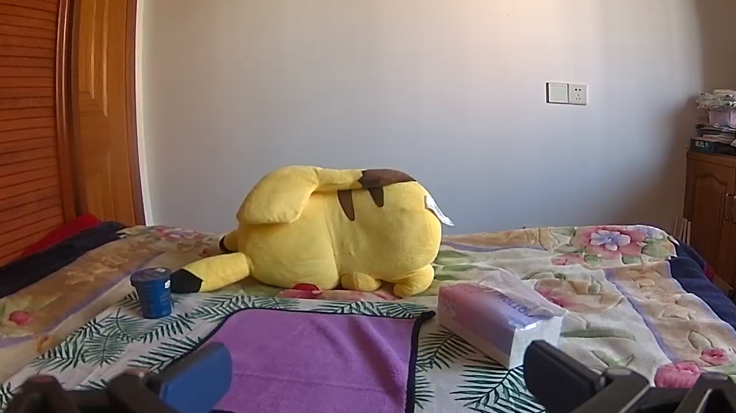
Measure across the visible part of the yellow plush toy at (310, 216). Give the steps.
Actual size ≈ 21.3 cm
Edge pixels: (310, 283), (311, 167)
Size in pixels = √((311 - 310)² + (283 - 167)²) = 116 px
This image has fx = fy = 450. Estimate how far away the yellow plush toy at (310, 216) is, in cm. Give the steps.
Distance = focal length · actual size / size in pixels = 450 · 21.3 / 116 = 82.6 cm
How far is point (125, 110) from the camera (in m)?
1.734
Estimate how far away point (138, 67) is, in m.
1.766
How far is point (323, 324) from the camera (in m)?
0.598
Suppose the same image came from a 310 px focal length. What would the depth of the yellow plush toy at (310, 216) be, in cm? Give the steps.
Distance = focal length · actual size / size in pixels = 310 · 21.3 / 116 = 56.9 cm
